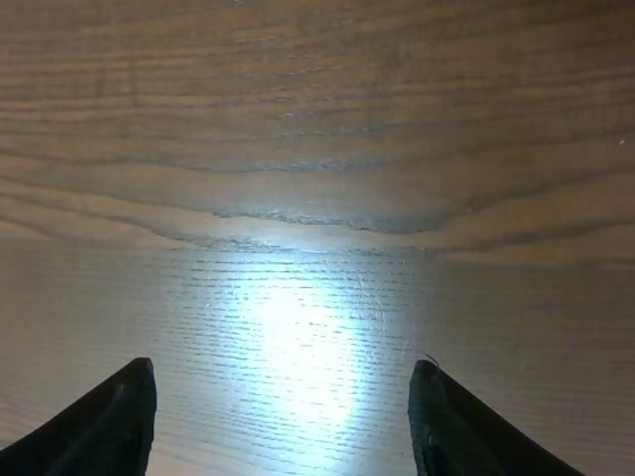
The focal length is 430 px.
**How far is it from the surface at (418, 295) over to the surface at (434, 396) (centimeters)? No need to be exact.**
16 cm.

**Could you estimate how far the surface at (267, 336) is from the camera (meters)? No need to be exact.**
0.27 m.

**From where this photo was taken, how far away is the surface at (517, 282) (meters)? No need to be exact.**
0.23 m.

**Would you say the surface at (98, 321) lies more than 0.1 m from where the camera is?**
Yes.

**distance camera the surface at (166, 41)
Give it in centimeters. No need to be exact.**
22 cm.

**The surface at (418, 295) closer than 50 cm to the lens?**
Yes.

